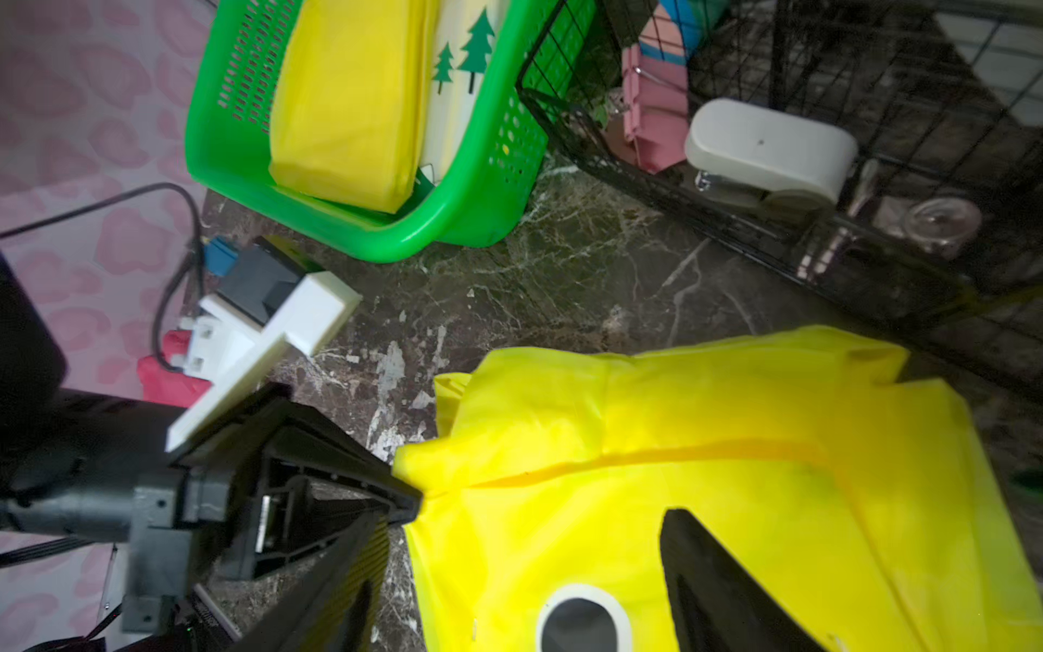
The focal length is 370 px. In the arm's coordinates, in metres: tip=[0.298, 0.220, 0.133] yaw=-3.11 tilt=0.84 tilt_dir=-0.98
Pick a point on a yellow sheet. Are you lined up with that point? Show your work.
Yellow sheet: pixel (827, 465)
Going straight down, the gripper lands at: (611, 485)
Gap right in the image ≈ 0.080 m
Gap up in the image ≈ 0.011 m
Image right, in the arm's axes = (cos(yaw), sin(yaw)) = (cos(-3.11), sin(-3.11)) = (-1.000, -0.032)
Image up, in the arm's axes = (-sin(yaw), cos(yaw)) = (0.032, -1.000)
Move = gap right × image right + gap up × image up = 0.080 × (-1.000, -0.032) + 0.011 × (0.032, -1.000) = (-0.080, -0.014) m
Target = tip + move = (0.298, 0.220) + (-0.080, -0.014) = (0.218, 0.206) m
Distance to move = √((-0.080)² + (-0.014)²) = 0.081 m
Lined up (within 0.02 m)? 0.081 ≥ 0.02, so no
